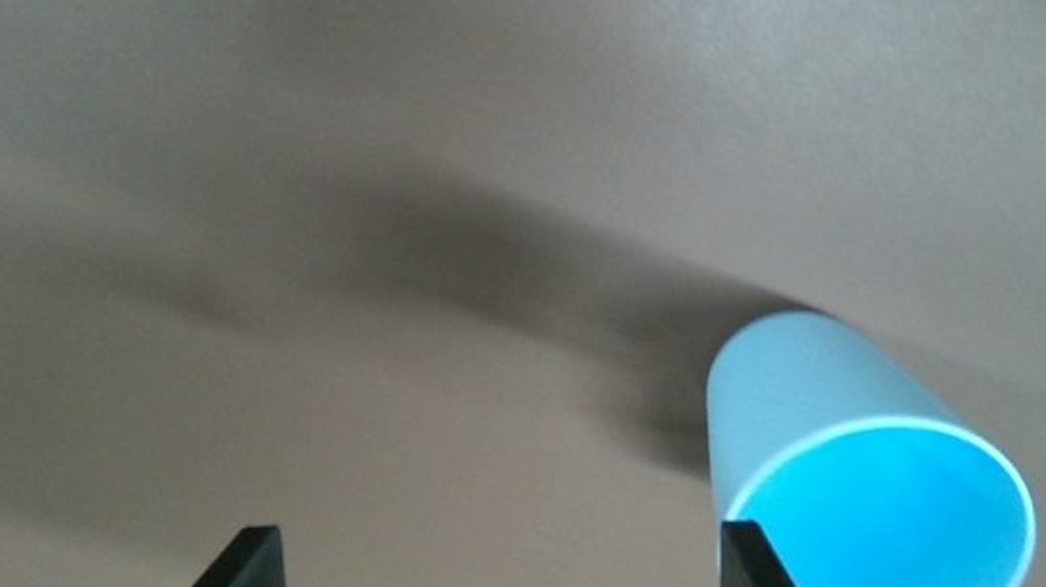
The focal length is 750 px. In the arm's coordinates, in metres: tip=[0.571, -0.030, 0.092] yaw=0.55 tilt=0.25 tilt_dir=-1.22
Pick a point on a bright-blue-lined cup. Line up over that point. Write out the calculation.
Bright-blue-lined cup: at (897, 516)
Spot straight below the gripper: (532, 337)
Error right in the picture: about 0.109 m
Error up in the picture: about -0.033 m
Picture right, in the arm's axes = (cos(yaw), sin(yaw)) = (cos(0.55), sin(0.55)) = (0.853, 0.523)
Picture up, in the arm's axes = (-sin(yaw), cos(yaw)) = (-0.523, 0.853)
Move = error right * picture right + error up * picture up = 0.109 * (0.853, 0.523) + (-0.033) * (-0.523, 0.853) = (0.110, 0.029) m
New position = tip + move = (0.571, -0.030) + (0.110, 0.029) = (0.681, -0.001) m
Distance to move = sqrt(0.110^2 + 0.029^2) = 0.114 m
Lined up to begin with (within 0.02 m)? 0.114 >= 0.02, so no
